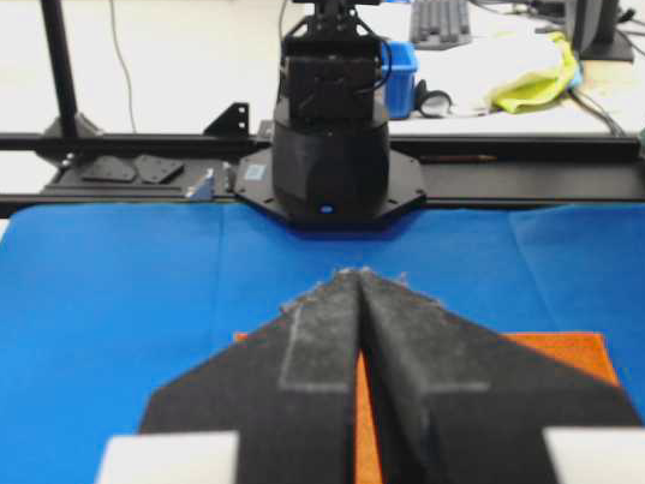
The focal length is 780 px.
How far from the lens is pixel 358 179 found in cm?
74.6

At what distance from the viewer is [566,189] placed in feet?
2.831

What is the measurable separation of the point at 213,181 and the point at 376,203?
0.591 ft

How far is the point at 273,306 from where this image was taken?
65.4 centimetres

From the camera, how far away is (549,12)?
1.505m

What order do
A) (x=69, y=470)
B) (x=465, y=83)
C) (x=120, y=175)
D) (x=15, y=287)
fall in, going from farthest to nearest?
(x=465, y=83), (x=120, y=175), (x=15, y=287), (x=69, y=470)

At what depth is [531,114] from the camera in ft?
3.580

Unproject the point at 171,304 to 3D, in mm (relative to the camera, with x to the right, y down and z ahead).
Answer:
(-127, 53, 656)

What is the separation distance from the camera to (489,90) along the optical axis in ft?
3.627

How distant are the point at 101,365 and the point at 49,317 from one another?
79 millimetres

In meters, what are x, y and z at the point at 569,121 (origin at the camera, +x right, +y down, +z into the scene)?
(0.336, -0.163, 1.067)

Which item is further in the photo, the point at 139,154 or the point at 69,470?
the point at 139,154

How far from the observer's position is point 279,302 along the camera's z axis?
661mm

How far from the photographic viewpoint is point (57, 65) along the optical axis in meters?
0.886

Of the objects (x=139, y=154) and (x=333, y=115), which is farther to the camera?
(x=139, y=154)

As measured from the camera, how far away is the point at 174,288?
67.6 centimetres

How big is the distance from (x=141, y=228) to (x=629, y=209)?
502mm

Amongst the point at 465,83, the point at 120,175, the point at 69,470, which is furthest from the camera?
the point at 465,83

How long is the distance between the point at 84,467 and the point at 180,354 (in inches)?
4.92

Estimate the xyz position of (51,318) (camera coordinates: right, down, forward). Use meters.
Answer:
(-0.222, 0.063, 0.636)

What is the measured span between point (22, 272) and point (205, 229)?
0.174m

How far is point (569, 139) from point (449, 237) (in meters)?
0.255

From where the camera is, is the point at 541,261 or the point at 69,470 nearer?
the point at 69,470
